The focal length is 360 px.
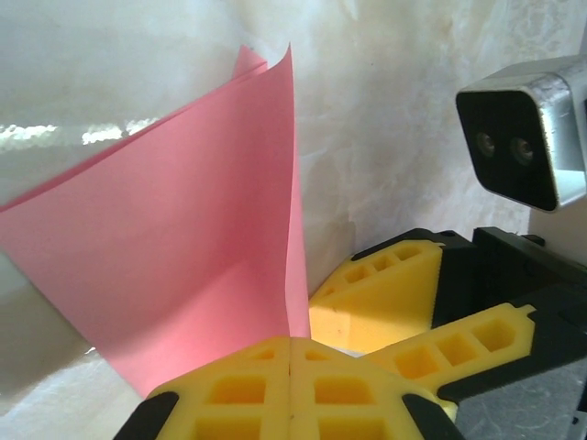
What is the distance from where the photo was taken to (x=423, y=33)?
0.169m

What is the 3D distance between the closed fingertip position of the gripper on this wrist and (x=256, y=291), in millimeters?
36

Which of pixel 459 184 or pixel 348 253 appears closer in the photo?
pixel 348 253

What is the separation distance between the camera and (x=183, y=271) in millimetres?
104

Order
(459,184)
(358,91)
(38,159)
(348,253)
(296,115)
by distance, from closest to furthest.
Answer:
(38,159) → (296,115) → (358,91) → (348,253) → (459,184)

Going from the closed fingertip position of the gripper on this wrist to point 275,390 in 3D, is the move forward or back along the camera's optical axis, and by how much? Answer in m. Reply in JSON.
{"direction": "back", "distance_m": 0.029}

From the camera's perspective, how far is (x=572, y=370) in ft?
0.260

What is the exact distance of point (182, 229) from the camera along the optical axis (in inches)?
3.98

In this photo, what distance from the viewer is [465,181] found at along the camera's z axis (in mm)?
254

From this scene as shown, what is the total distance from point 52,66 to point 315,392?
8.3 cm

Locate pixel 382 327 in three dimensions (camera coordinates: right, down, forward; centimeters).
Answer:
(3.7, 4.1, 14.3)

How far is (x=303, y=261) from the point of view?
5.57 inches

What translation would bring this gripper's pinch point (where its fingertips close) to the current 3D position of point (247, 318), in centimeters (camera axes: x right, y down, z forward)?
(-1.5, -0.1, 3.2)

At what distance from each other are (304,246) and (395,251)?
39 mm

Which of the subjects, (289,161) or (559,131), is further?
(289,161)

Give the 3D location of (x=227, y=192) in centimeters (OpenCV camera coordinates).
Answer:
(-1.8, -0.9, 10.9)

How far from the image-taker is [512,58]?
267 mm

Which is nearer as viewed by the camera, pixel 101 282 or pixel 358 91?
pixel 101 282

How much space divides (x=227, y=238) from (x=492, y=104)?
91mm

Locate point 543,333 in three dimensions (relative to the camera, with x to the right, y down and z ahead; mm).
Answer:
(63, 27, 87)

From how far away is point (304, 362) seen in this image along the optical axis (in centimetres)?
7.5

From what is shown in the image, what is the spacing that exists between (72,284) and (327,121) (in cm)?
9.8

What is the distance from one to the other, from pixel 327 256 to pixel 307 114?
6.1cm

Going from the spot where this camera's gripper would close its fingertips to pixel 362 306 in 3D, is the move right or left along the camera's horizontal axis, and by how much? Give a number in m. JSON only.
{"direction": "right", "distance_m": 0.028}

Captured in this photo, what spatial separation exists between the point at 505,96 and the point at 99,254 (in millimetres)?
117

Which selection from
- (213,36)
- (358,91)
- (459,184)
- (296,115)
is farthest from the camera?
(459,184)

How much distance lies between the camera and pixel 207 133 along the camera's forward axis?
0.100 meters
